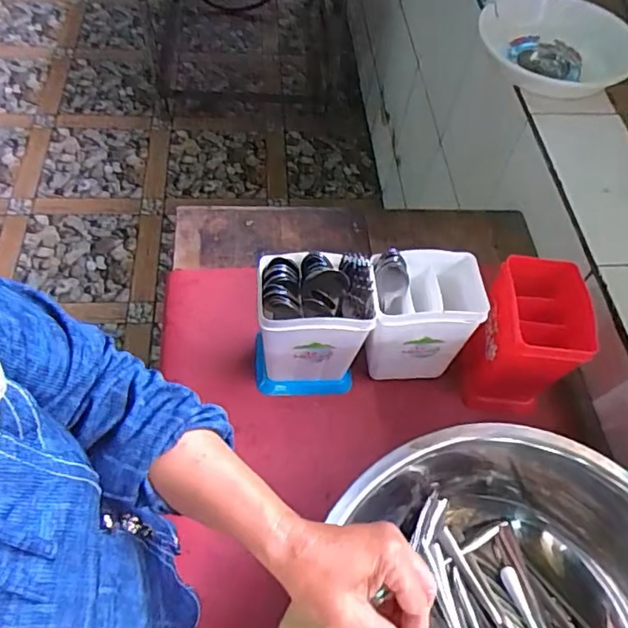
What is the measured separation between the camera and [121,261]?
159.0 cm

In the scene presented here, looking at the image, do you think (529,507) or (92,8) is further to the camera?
(92,8)

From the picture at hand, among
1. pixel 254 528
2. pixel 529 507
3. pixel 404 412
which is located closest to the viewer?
pixel 254 528

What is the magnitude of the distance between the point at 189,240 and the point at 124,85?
1.398 metres

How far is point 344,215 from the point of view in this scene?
0.862 m

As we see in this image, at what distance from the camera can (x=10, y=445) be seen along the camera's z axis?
9.71 inches

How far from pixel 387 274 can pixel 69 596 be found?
432 millimetres

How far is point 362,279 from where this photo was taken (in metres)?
0.576

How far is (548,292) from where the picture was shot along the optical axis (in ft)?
2.038

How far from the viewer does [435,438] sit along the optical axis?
0.528 metres

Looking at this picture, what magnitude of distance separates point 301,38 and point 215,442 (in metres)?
2.044

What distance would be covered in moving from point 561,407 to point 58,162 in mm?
1619

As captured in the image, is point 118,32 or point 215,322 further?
point 118,32

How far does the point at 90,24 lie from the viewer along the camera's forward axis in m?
2.027

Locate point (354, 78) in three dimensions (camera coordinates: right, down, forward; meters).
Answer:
(0.147, -0.856, 2.011)

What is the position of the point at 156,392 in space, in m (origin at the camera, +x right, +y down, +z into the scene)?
(-0.109, 0.054, 0.381)

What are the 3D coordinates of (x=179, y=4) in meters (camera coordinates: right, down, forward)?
(-0.494, -1.140, 2.032)

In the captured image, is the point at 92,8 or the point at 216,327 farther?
the point at 92,8

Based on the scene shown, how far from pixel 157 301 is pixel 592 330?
121.7cm

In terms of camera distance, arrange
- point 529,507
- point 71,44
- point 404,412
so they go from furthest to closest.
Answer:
1. point 71,44
2. point 404,412
3. point 529,507

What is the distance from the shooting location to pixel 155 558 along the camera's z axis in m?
0.425

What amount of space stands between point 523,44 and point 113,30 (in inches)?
65.40

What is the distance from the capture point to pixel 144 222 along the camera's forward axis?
164.6cm
